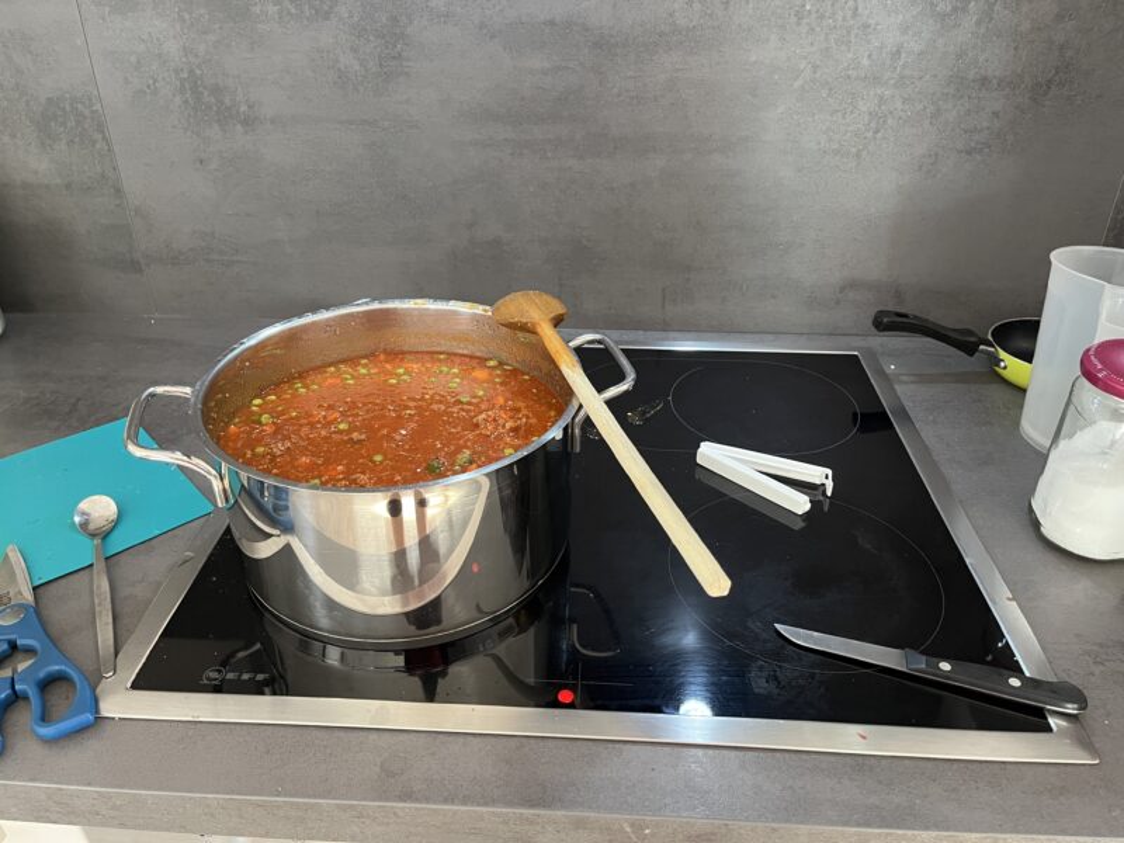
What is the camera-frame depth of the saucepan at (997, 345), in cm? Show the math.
Edges: (872, 324), (1034, 354)
Real span parallel to the image plane ≈ 16.8 cm
Span in the image = √((1034 − 872)² + (354 − 324)²) = 165 px
Focal length ≈ 840 px
Depth = focal length × real span ÷ span in the image = 840 × 16.8 ÷ 165 = 85.5 cm
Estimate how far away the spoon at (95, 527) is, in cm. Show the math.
Edges: (103, 495), (103, 678)
Real span parallel to the image plane ≈ 13.1 cm
Span in the image = 678 − 495 = 183 px
Depth = focal length × real span ÷ span in the image = 840 × 13.1 ÷ 183 = 60.1 cm
